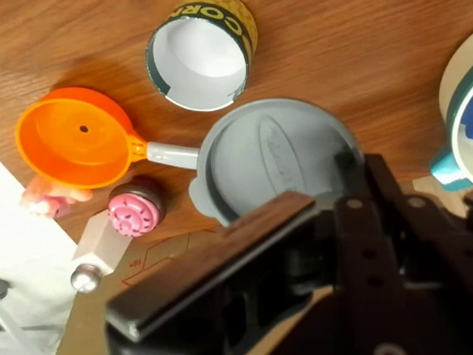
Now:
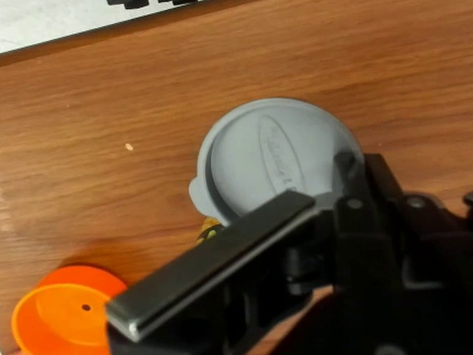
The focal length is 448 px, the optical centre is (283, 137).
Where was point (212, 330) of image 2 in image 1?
on the gripper
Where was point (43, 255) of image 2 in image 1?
[31, 85]
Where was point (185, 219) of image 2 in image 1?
[151, 21]
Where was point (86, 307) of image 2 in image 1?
[84, 129]
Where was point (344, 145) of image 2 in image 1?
moved
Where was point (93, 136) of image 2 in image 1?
out of view
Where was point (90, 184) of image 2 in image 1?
[52, 0]
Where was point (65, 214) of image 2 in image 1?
[38, 38]
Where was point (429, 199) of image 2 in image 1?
on the gripper
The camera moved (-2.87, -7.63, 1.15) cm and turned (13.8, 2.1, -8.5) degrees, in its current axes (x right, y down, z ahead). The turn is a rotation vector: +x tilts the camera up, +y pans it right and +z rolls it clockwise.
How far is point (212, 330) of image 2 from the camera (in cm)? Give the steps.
Match in image 1: it moves with the camera, so can't triangulate
Estimated depth ≈ 8.6 cm
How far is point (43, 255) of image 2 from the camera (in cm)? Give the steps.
Match in image 1: (31, 85)
Lens distortion: small
With the camera's turn undone = (31, 85) rotated by (-13.8, -2.1, 8.5) degrees = (14, 155)
Parallax in y = 155 − 255 = -100 px
Pixels from centre = 155 − 137 = 18 px
Depth = (focal length × move down − pixels from centre × move ahead) ÷ parallax = (448 × (-7.63) − 18 × 1.15) ÷ (-100) = (-3418.24 − 20.7) ÷ (-100) = -3438.94 ÷ (-100) = 34.4 cm
